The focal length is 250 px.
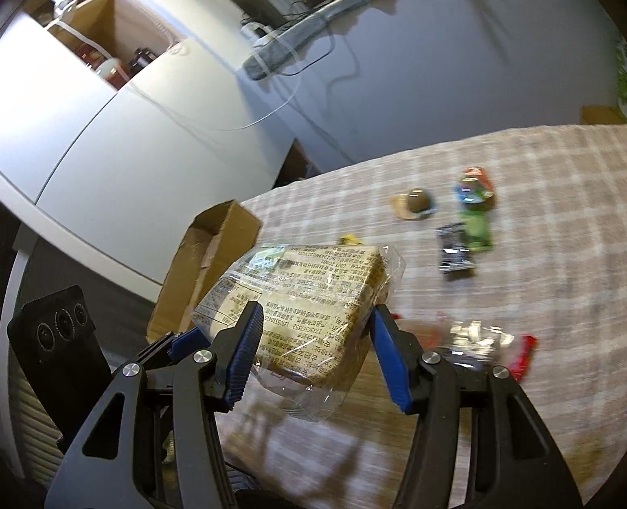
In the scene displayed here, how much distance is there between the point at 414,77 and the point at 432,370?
0.682m

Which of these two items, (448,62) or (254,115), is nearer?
(448,62)

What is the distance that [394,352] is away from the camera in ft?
0.277

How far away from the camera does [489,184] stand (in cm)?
19.3

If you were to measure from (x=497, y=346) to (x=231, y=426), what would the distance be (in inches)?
11.74

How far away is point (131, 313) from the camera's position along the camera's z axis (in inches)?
19.68

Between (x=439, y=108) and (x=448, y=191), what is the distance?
1.659ft

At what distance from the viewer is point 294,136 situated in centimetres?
81.1

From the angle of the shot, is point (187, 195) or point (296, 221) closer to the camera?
point (296, 221)

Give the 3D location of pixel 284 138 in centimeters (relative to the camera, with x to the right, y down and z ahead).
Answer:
(-9.8, -38.9, 77.4)

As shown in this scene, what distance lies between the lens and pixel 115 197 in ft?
1.257

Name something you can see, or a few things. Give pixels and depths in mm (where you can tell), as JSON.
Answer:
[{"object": "red-edged clear packet", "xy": [491, 342]}, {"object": "dark wrapper", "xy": [454, 253], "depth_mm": 191}, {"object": "green packet", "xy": [477, 228], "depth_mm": 188}, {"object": "brown jelly cup", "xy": [416, 200], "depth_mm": 236}]

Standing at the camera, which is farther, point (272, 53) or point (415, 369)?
point (272, 53)

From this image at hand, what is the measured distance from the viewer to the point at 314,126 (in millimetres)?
755

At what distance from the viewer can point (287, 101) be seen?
2.211 ft

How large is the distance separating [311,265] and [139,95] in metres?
0.606

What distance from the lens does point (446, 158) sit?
9.69 inches

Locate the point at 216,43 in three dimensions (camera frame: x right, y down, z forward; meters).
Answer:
(-0.300, -0.645, 0.524)
